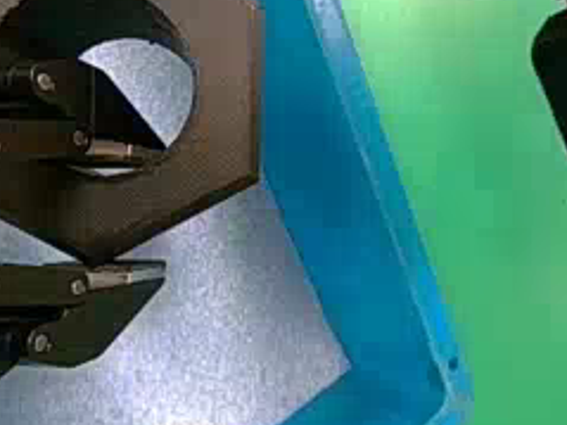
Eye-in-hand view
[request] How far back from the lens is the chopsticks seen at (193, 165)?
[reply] I can't find the chopsticks in this picture.
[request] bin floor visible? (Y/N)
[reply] Y
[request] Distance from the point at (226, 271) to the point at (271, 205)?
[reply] ~4.8 cm
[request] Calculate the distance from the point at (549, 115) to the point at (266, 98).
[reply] ~33.2 cm
